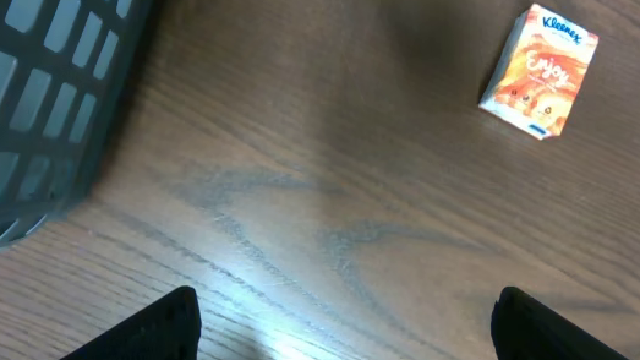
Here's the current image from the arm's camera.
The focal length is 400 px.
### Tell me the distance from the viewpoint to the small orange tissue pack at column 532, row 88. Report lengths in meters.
Approximately 0.248 meters.

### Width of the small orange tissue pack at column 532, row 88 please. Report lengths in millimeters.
The small orange tissue pack at column 532, row 88: about 52 millimeters.

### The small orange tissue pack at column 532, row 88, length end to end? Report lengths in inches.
That's around 2.9 inches.

